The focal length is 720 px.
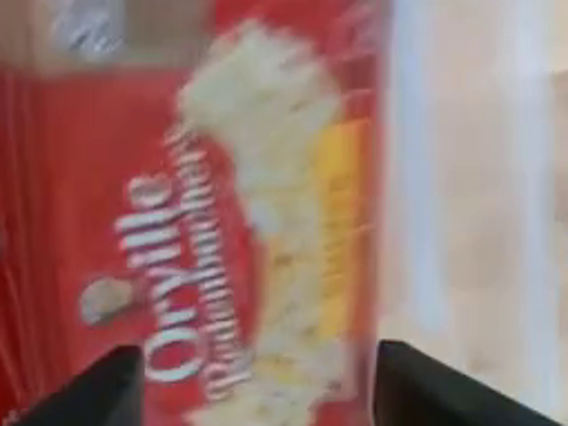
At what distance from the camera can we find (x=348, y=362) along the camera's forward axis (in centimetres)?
20.2

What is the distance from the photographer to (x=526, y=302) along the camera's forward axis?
0.389 meters

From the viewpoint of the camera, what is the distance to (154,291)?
0.171m

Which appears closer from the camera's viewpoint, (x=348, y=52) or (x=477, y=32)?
(x=348, y=52)

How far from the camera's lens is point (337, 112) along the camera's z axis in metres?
0.191

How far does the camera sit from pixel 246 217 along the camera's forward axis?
0.181 meters

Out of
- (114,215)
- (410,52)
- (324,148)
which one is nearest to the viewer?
(114,215)

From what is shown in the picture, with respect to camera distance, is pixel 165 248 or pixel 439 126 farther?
pixel 439 126

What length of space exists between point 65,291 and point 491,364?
27.8cm

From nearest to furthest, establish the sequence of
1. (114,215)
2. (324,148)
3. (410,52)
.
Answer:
1. (114,215)
2. (324,148)
3. (410,52)

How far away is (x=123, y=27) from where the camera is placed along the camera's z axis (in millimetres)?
162

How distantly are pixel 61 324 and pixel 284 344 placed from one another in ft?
0.195

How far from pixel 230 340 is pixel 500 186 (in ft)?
0.754

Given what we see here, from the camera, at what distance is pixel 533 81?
0.376 metres

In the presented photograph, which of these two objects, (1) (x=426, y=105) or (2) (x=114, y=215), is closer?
(2) (x=114, y=215)

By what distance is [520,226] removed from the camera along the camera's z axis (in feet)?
1.254

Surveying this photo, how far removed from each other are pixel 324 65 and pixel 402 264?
0.181 m

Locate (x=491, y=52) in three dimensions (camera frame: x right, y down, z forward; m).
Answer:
(0.098, -0.076, 0.363)

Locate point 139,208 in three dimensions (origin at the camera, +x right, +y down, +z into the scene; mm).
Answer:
(-34, -1, 167)

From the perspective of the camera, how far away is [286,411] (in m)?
0.193

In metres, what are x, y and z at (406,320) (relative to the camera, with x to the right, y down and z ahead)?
(0.058, 0.052, 0.355)

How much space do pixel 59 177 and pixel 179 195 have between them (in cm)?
3.0

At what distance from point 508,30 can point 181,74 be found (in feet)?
0.795
